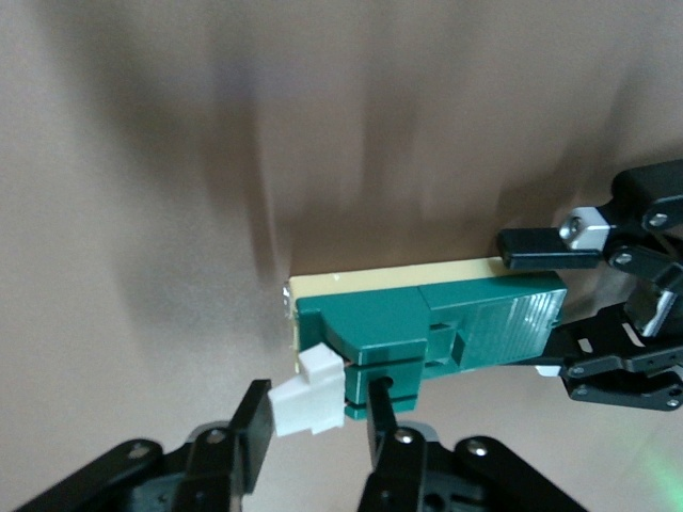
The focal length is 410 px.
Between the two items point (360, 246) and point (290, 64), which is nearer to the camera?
point (290, 64)

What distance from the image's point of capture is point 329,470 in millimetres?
258

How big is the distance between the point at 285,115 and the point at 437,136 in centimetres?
5.7

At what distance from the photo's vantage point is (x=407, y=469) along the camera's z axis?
98mm

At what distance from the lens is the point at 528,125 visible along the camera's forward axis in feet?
0.529

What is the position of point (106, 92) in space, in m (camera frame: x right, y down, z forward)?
(-0.073, -0.051, 0.125)

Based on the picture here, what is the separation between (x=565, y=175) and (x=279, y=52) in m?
0.129

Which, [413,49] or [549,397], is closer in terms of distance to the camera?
[413,49]

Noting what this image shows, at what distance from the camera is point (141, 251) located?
0.154 meters

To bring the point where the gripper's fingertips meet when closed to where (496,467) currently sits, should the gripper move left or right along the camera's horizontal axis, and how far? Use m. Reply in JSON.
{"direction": "right", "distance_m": 0.048}

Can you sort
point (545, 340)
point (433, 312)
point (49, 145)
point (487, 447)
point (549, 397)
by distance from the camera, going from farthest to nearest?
point (549, 397) → point (545, 340) → point (433, 312) → point (49, 145) → point (487, 447)

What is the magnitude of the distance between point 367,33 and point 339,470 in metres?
0.244

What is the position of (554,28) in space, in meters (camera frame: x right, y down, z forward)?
(0.074, -0.080, 0.143)

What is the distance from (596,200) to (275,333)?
15.9cm

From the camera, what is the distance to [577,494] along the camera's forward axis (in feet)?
1.202

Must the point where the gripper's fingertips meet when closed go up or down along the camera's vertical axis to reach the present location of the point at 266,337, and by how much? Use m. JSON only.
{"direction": "up", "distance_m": 0.023}

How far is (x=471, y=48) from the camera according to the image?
0.141 metres

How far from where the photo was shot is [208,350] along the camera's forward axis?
0.609ft

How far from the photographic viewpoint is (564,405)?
278 mm

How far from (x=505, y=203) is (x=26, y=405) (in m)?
0.228

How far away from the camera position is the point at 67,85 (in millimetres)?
122

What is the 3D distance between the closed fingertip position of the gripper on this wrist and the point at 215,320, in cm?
5.7

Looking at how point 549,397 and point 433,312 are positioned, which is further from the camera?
point 549,397

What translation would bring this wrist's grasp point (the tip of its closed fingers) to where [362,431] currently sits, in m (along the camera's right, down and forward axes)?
(0.022, 0.043, 0.079)

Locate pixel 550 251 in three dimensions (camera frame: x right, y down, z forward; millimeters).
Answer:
(83, -3, 165)

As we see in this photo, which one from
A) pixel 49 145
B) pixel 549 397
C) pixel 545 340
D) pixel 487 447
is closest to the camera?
pixel 487 447

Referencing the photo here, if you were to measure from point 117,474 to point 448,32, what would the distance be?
0.528 feet
